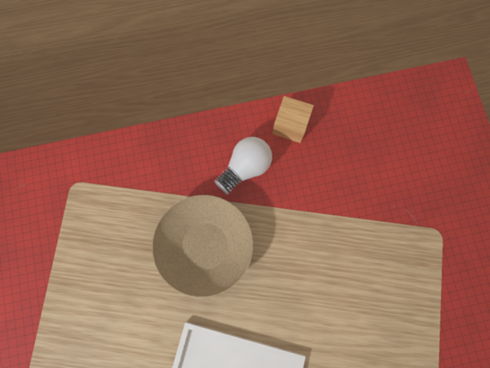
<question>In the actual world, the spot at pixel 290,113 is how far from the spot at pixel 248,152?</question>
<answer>0.078 metres</answer>
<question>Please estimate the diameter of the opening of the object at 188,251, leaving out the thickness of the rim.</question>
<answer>0.120 metres</answer>
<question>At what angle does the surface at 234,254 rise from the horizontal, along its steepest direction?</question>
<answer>36°</answer>
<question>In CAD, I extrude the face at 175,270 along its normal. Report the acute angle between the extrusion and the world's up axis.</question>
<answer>40°</answer>
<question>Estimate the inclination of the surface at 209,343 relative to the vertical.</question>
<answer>90°</answer>
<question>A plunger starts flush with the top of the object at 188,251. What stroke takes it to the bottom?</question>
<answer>0.031 metres</answer>
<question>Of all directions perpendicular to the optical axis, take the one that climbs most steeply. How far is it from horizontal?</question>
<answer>12°</answer>
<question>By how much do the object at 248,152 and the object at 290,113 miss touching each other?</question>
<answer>0.023 metres</answer>
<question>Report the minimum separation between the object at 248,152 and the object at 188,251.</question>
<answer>0.011 metres</answer>
